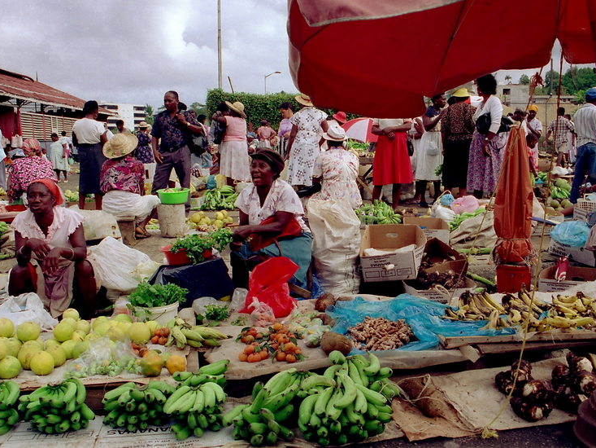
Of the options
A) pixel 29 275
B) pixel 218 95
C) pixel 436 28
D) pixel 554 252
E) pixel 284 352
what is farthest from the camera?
pixel 218 95

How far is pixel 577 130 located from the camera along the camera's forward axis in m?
8.57

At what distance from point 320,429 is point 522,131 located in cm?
333

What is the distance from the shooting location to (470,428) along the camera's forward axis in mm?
3076

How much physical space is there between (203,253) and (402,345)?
2024 mm

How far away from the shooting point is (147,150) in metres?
12.1

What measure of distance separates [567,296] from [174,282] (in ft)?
10.7

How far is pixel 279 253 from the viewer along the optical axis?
195 inches

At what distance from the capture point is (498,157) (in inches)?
301

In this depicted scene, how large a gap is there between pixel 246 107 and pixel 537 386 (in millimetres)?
28611

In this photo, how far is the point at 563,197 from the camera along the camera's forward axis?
966 cm

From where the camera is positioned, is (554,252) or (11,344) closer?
(11,344)

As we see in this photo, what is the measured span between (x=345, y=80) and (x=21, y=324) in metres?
2.71

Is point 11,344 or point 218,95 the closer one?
point 11,344

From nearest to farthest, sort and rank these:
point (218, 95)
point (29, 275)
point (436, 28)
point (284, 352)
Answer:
point (436, 28)
point (284, 352)
point (29, 275)
point (218, 95)

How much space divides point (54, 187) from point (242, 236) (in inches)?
64.4

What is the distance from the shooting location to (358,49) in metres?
2.71

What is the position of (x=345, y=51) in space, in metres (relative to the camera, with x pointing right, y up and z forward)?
(0.24, 0.86, 2.72)

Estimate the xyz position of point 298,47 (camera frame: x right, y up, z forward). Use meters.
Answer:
(0.00, 0.83, 2.54)

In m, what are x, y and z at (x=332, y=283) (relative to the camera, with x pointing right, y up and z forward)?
(0.35, -0.60, 5.41)

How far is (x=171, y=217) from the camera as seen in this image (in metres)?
7.95

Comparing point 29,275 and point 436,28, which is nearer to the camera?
point 436,28

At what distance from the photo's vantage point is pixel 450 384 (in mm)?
3515
